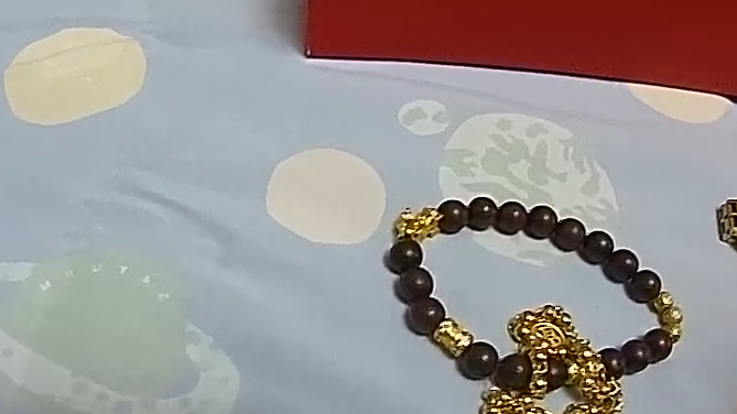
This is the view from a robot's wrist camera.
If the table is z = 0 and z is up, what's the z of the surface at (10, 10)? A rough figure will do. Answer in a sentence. It's 0 centimeters up.
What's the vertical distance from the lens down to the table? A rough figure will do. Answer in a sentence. It's 13 centimeters up.
